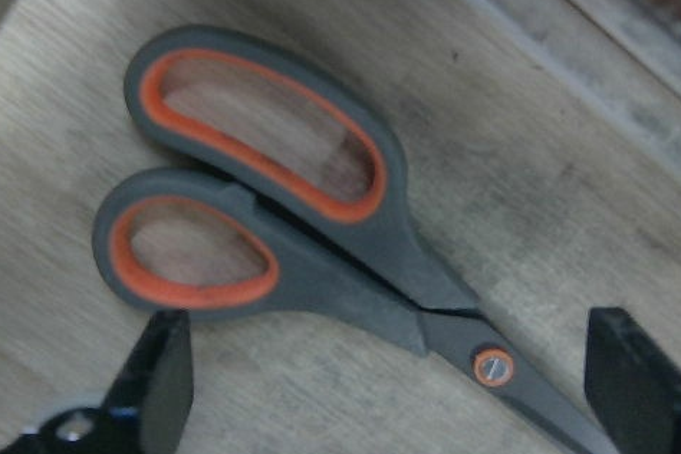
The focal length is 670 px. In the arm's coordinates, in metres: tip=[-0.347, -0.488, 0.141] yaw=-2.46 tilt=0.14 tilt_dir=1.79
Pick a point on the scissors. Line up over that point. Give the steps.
Scissors: at (365, 280)
Spot straight below the gripper: (389, 286)
Gap right in the picture ≈ -0.007 m
Gap up in the picture ≈ 0.001 m
Picture right, in the arm's axes = (cos(yaw), sin(yaw)) = (cos(-2.46), sin(-2.46)) = (-0.777, -0.630)
Picture up, in the arm's axes = (-sin(yaw), cos(yaw)) = (0.630, -0.777)
Move = gap right × picture right + gap up × picture up = -0.007 × (-0.777, -0.630) + 0.001 × (0.630, -0.777) = (0.006, 0.004) m
Goal = tip + move = (-0.347, -0.488) + (0.006, 0.004) = (-0.341, -0.484) m
Distance to move = √(0.006² + 0.004²) = 0.007 m
Already lined up (within 0.02 m)? 0.007 < 0.02, so yes
